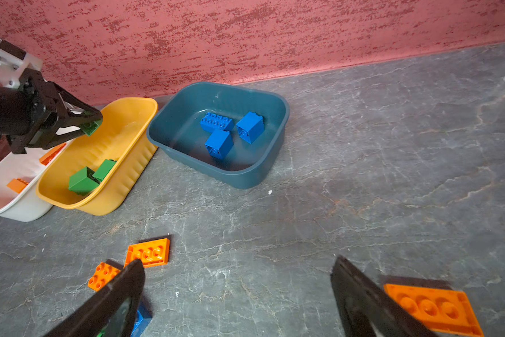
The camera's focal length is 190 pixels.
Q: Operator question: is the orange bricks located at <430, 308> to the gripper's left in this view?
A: no
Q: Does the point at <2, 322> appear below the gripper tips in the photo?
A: yes
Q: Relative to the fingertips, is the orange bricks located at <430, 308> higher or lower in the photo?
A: lower
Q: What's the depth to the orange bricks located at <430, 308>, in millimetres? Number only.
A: 182
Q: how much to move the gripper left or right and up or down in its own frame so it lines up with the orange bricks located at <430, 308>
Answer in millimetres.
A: 187 right, 112 down
